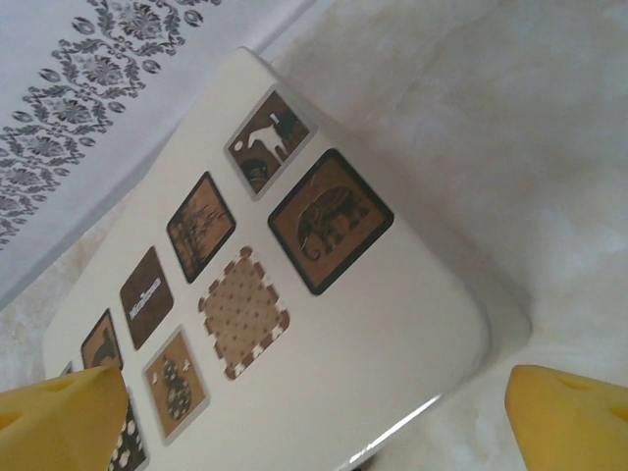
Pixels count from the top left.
Going by depth from the camera, is the point at (541, 345) the nearer one relative to the point at (355, 367)? -> no
Say the depth of the point at (296, 422). (Unit: millimeters) A rough figure will do. -> 128 millimetres
At what distance from the camera does the point at (385, 438) appear in millimeters? A rough figure will do. -> 111 millimetres
